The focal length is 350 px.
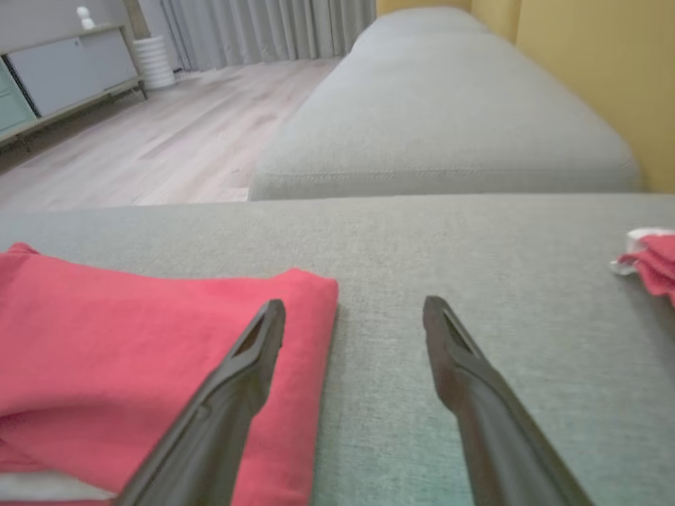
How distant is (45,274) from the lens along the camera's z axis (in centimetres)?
18.3

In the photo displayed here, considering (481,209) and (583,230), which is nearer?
(583,230)

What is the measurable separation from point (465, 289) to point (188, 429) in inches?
6.93

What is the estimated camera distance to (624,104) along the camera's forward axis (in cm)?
51.6

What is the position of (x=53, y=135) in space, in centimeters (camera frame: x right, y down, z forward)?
(-176.5, -72.8, 221.4)

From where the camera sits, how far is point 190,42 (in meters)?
3.46

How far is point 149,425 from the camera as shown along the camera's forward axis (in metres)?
0.13

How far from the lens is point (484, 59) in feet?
2.60

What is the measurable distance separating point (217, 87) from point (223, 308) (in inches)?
119.23

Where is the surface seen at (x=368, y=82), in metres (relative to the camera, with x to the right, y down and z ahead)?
(0.064, -0.341, 0.717)

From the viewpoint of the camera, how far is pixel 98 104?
2.71 meters

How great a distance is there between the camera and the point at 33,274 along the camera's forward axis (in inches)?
7.22

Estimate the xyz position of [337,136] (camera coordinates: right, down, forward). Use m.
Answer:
(0.000, -0.172, 0.527)

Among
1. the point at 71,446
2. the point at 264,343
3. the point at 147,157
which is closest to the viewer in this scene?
the point at 264,343

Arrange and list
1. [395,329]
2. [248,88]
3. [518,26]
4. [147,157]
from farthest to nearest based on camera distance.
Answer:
[248,88] → [147,157] → [518,26] → [395,329]

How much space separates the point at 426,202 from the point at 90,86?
2.70 metres

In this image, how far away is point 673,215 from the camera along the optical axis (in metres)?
0.26

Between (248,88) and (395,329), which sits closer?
(395,329)

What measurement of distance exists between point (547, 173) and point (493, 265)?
282 millimetres

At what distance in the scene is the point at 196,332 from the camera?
0.493ft

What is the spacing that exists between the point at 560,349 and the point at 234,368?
16.0cm

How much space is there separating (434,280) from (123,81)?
3010 millimetres

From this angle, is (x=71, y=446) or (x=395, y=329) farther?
(x=395, y=329)
